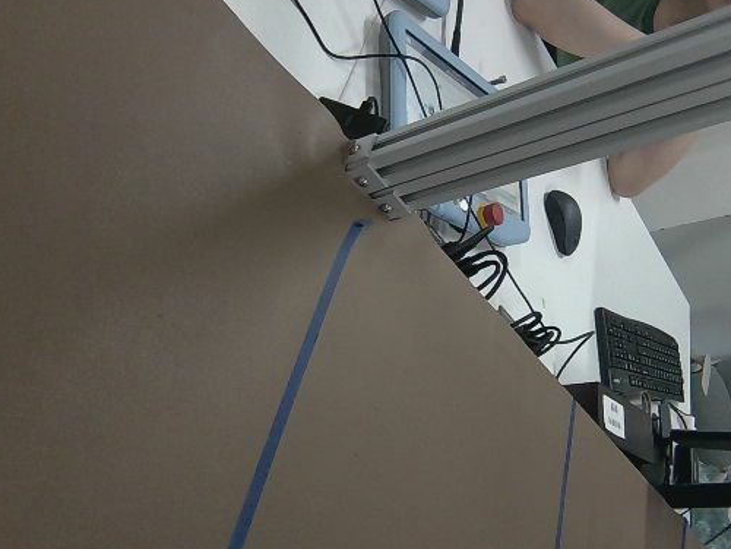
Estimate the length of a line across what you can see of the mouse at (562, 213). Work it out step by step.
Actual size ≈ 10.1 cm
Edge pixels: (556, 191), (574, 249)
Size in the image = sqrt((574 - 556)^2 + (249 - 191)^2) = 61 px
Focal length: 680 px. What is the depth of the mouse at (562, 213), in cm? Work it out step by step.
Distance from the camera = focal length * actual size / size in the image = 680 * 10.1 / 61 = 112.6 cm
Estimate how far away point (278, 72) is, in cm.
48.4
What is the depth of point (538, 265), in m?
1.03
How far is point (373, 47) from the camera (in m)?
0.77
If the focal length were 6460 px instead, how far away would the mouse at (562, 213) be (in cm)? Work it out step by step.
Distance from the camera = focal length * actual size / size in the image = 6460 * 10.1 / 61 = 1069.6 cm
